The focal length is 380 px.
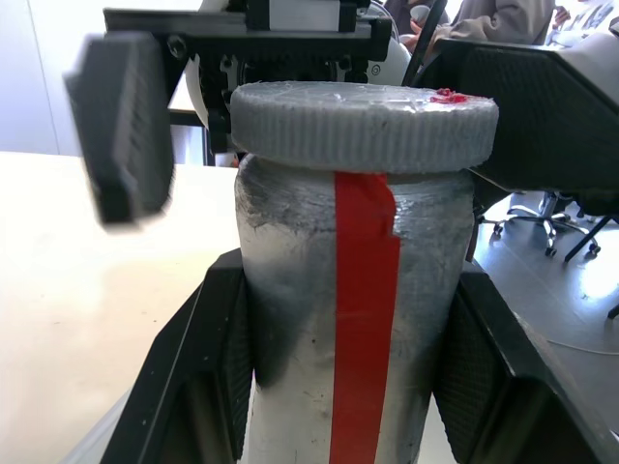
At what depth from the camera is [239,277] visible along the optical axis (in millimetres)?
77

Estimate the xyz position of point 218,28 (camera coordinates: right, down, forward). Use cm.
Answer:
(-2.2, -5.0, 9.2)

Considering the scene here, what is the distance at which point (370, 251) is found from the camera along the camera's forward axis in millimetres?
60

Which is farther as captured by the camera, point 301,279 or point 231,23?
point 231,23

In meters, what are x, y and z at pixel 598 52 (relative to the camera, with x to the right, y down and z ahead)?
(0.066, -0.041, 0.086)

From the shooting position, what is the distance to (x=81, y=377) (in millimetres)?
243

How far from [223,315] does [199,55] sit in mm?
70

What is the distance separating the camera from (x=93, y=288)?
1.084 ft

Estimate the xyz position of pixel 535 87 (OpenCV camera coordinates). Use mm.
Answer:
(54, -35, 90)

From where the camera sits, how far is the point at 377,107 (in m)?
0.06

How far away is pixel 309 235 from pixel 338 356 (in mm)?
23

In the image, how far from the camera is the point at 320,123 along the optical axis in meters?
0.06

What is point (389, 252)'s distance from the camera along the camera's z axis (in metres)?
0.06

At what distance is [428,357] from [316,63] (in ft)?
0.27

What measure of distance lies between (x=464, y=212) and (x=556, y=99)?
0.04m

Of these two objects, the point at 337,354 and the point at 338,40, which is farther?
the point at 338,40

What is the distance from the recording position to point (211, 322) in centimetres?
6.6

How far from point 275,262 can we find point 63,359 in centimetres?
26.3

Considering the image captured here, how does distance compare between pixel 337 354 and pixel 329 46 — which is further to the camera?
pixel 329 46

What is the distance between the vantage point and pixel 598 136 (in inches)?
3.11
